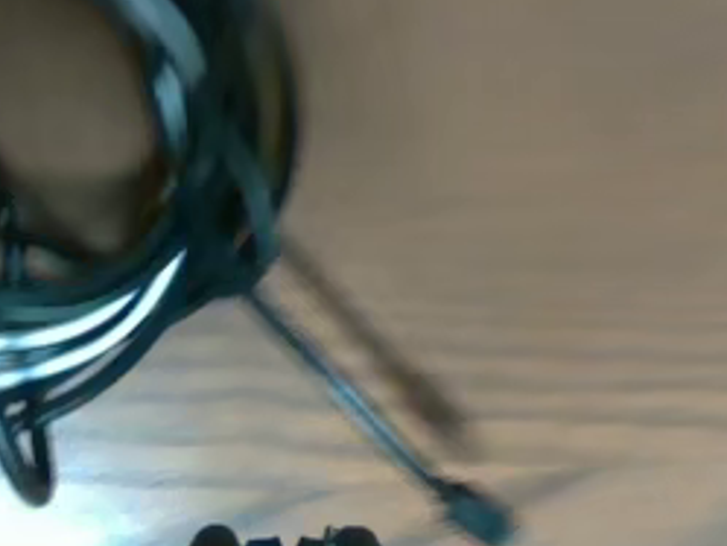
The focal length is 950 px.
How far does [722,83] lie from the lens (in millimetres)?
284

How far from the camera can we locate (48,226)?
0.697 feet

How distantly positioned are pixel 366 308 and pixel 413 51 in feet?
0.221

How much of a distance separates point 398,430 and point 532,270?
0.188ft

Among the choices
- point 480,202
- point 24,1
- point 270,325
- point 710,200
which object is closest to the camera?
point 24,1

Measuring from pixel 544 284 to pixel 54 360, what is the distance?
134 mm

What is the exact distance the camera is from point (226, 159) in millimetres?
212

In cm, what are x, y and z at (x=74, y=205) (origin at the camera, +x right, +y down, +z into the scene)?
(-6.7, -1.6, 21.5)

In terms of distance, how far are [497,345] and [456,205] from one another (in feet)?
0.130

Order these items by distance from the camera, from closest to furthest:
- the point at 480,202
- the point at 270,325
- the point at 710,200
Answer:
the point at 270,325
the point at 480,202
the point at 710,200

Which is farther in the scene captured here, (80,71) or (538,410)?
(538,410)

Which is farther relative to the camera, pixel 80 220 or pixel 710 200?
pixel 710 200

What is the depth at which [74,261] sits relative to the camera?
21.4 centimetres

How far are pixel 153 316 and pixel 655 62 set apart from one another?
16.2cm

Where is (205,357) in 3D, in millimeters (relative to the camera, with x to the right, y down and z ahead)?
(-39, 20, 229)

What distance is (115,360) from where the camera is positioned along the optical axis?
21.0 centimetres

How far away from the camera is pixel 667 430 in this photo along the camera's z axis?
28.3 cm

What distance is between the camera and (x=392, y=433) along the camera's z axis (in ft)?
0.818

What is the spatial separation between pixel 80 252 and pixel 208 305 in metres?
0.033

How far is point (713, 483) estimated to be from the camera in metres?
0.291

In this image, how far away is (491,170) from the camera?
10.10 inches

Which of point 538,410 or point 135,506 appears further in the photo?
point 538,410

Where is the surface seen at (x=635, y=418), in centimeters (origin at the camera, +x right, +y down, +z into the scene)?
(7.7, 4.1, 27.9)
